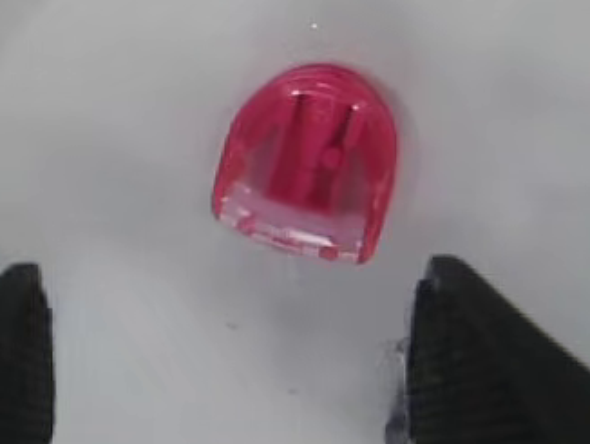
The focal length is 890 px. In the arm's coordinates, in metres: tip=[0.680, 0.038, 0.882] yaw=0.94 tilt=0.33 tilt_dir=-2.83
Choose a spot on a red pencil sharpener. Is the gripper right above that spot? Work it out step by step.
Red pencil sharpener: at (306, 160)
Going straight down, the gripper lands at: (303, 148)
Error right in the image ≈ 0.000 m
Error up in the image ≈ -0.002 m
Image right, in the arm's axes = (cos(yaw), sin(yaw)) = (cos(0.94), sin(0.94)) = (0.590, 0.808)
Image up, in the arm's axes = (-sin(yaw), cos(yaw)) = (-0.808, 0.590)
Move = error right * image right + error up * image up = 0.000 * (0.590, 0.808) + (-0.002) * (-0.808, 0.590) = (0.002, -0.001) m
Goal = tip + move = (0.680, 0.038) + (0.002, -0.001) = (0.682, 0.037) m
Length of the move = sqrt(0.002^2 + (-0.001)^2) = 0.002 m
Lined up (within 0.02 m)? 0.002 < 0.02, so yes
